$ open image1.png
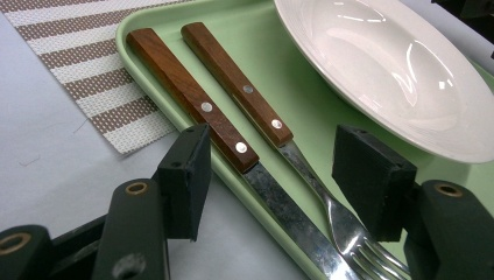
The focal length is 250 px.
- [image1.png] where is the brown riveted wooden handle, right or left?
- left
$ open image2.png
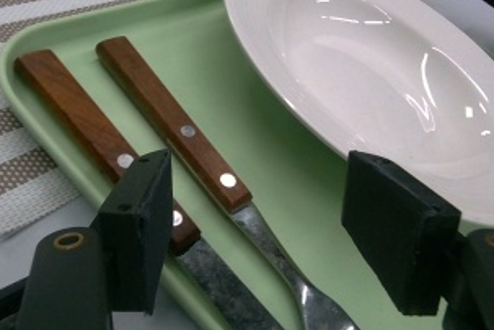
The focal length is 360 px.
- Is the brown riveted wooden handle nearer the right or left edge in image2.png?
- left
